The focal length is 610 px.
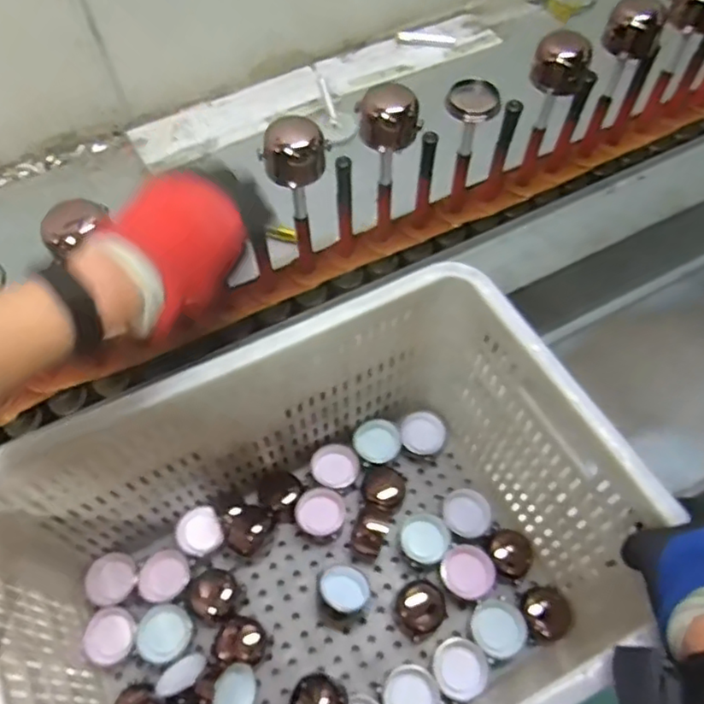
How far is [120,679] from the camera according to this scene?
66.9 centimetres

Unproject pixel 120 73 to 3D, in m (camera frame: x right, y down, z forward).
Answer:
(-0.311, -0.376, 0.825)

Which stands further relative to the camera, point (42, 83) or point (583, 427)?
point (42, 83)

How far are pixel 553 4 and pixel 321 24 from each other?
1.331 ft

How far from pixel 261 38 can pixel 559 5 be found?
51.0cm

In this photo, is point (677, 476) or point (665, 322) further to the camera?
point (665, 322)

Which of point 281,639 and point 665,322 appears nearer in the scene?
point 281,639

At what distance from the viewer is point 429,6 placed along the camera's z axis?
3.171ft

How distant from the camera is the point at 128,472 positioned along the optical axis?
595 millimetres

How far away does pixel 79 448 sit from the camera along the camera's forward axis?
0.526m

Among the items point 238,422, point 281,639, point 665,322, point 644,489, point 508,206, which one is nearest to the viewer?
point 644,489

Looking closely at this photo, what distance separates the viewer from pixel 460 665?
651 millimetres

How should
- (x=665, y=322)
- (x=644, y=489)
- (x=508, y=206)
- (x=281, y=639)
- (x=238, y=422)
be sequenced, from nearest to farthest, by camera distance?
(x=644, y=489) → (x=238, y=422) → (x=281, y=639) → (x=508, y=206) → (x=665, y=322)

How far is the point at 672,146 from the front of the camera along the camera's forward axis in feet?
2.817

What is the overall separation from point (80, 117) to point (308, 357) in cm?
53.4

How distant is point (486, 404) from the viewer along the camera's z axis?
0.666 metres

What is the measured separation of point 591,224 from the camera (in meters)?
0.777

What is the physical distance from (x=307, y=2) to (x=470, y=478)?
0.689 metres

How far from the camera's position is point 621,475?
0.503 metres

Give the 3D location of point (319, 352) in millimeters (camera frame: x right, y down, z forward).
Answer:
(-31, 0, 584)

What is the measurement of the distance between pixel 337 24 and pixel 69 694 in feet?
3.002

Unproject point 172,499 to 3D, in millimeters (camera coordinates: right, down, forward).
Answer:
(-202, 165, 687)

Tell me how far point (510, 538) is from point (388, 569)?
15.5 centimetres
